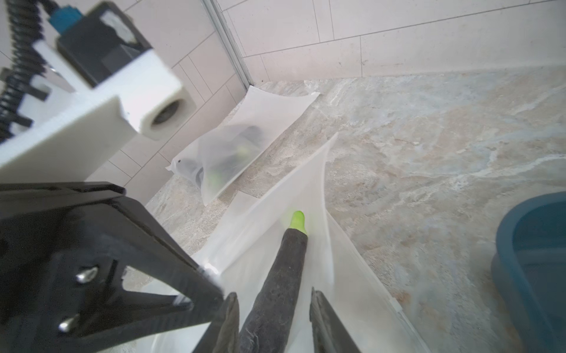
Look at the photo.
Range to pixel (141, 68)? about 9.3 cm
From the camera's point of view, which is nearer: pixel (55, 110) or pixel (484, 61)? pixel (55, 110)
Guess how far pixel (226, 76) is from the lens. about 67.8 cm
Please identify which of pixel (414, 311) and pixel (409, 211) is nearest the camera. pixel (414, 311)
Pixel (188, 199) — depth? about 47.3 cm
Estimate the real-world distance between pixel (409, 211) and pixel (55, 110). about 33.1 cm
